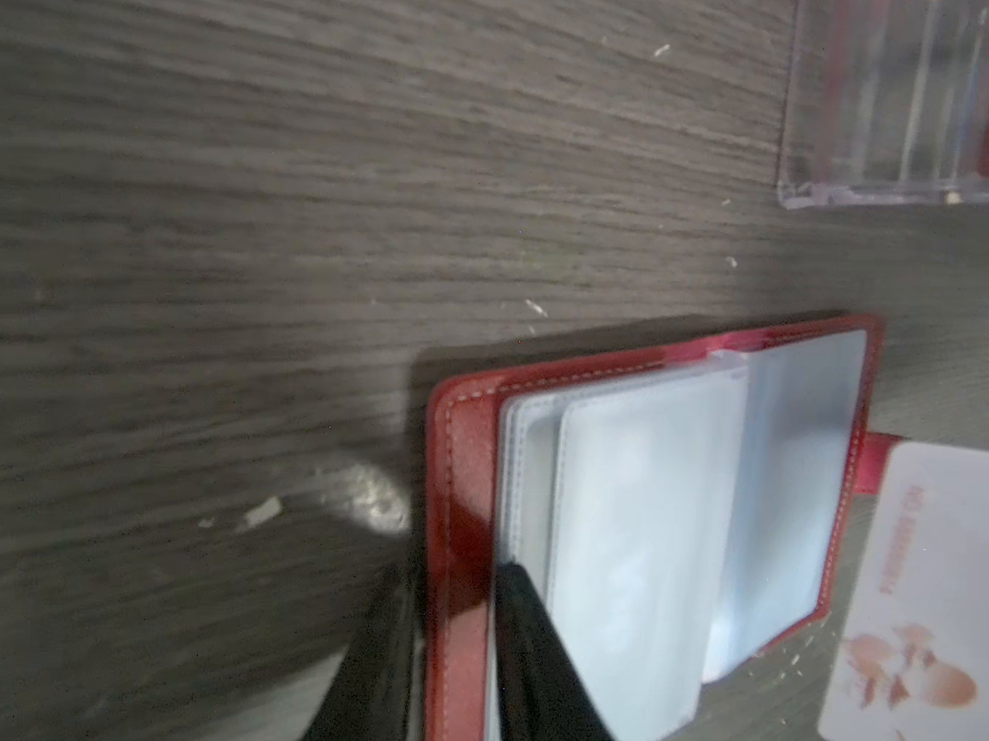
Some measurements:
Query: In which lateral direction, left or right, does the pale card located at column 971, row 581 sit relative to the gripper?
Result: right
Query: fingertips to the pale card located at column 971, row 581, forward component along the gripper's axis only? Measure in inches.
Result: approx. 0.5 in
